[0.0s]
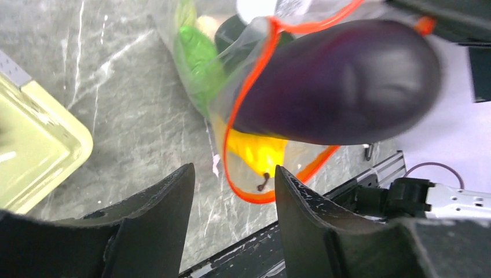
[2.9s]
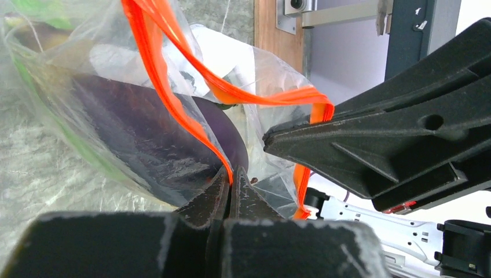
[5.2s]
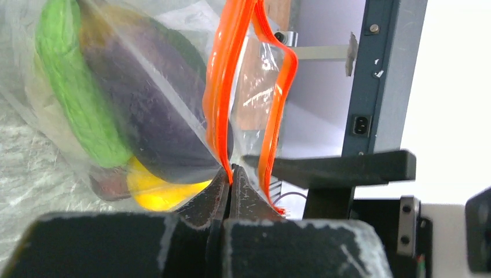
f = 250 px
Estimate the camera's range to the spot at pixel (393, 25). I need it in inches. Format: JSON {"answer_in": 12.7}
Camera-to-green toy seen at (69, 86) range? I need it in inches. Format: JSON {"answer_in": 8.5}
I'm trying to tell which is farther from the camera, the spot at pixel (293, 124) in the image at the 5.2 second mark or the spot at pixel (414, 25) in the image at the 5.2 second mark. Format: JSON {"answer": "spot at pixel (293, 124) in the image at the 5.2 second mark"}
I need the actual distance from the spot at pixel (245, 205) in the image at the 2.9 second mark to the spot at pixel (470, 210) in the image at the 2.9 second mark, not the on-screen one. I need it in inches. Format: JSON {"answer_in": 30.4}
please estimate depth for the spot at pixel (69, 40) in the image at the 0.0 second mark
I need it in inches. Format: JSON {"answer_in": 10.4}
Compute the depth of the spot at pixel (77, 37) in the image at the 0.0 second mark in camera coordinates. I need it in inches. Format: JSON {"answer_in": 10.5}
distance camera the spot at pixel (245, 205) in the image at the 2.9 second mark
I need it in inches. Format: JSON {"answer_in": 3.4}
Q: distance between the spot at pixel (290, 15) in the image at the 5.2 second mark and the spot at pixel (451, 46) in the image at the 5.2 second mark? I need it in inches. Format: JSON {"answer_in": 16.4}
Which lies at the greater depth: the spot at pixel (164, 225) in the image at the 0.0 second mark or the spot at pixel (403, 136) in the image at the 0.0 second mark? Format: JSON {"answer": "spot at pixel (403, 136) in the image at the 0.0 second mark"}
